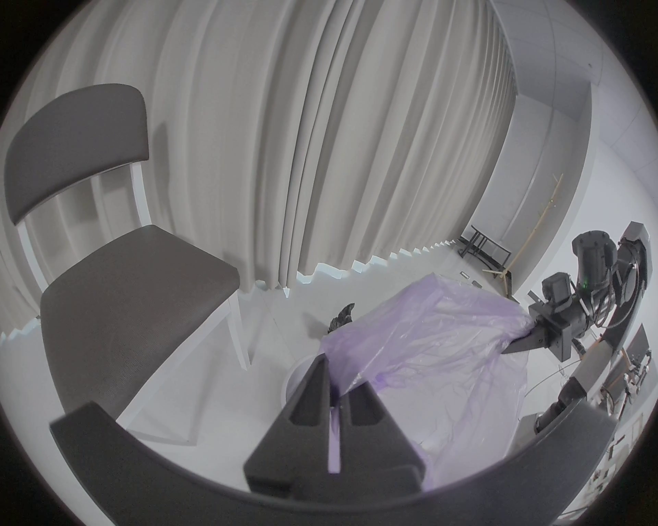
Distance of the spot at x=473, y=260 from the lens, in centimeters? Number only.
213.1

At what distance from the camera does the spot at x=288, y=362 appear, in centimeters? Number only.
60.4

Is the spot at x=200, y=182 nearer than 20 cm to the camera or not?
no

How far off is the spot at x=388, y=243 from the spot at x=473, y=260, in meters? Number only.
1.857

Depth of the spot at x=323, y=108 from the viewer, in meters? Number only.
0.458

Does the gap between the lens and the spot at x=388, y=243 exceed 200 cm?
no

